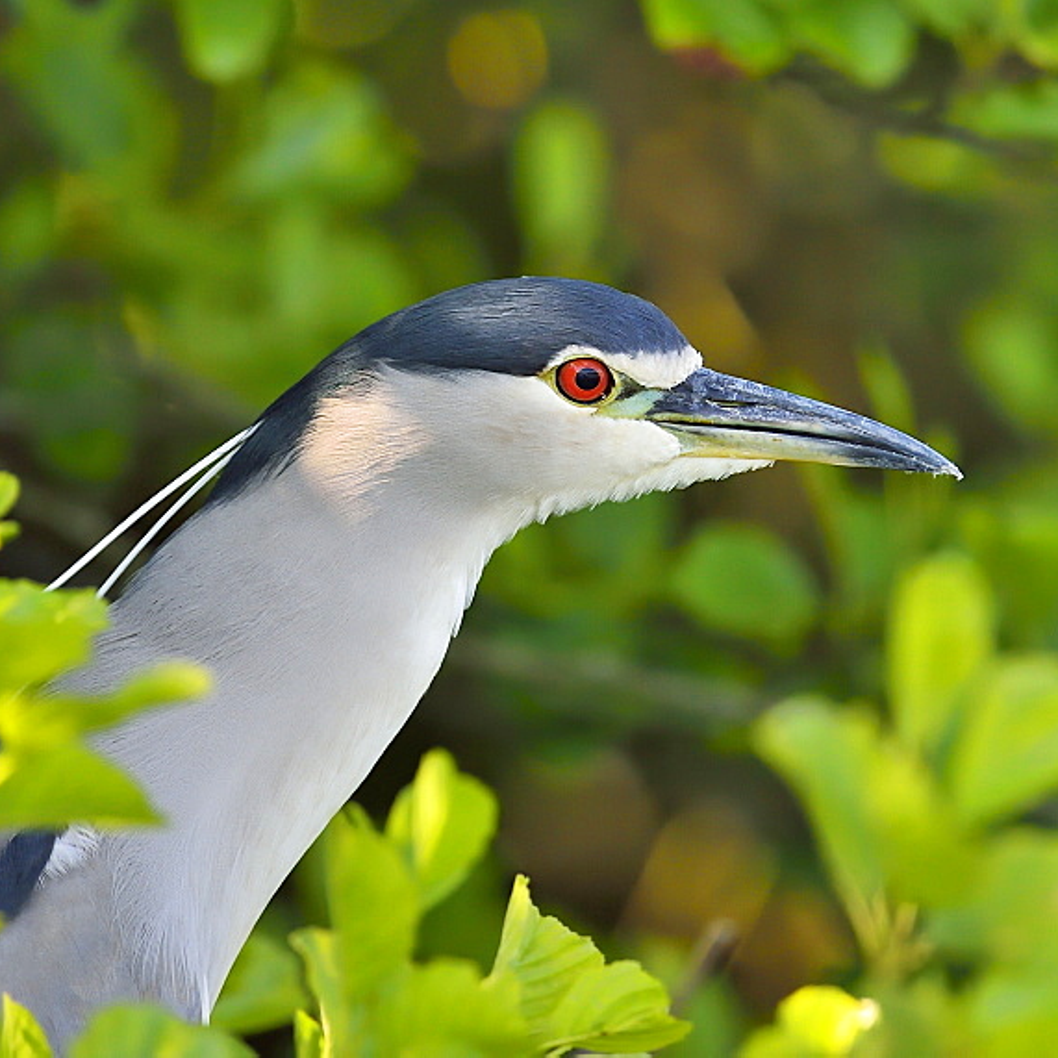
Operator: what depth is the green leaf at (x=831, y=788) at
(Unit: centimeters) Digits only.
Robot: 58.1
